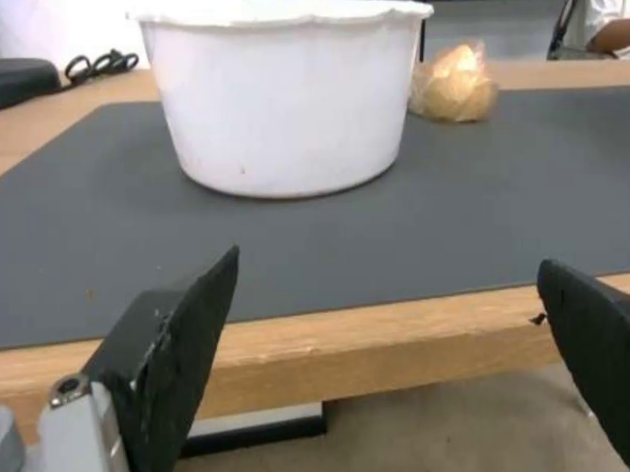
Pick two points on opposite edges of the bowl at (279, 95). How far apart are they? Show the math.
Physical span: about 18.3 cm
Endpoints: (158, 89), (406, 103)
Span in pixels = sqrt((406 - 158)^2 + (103 - 89)^2) = 248 px
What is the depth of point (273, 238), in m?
0.252
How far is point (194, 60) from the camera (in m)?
0.240
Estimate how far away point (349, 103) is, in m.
0.268
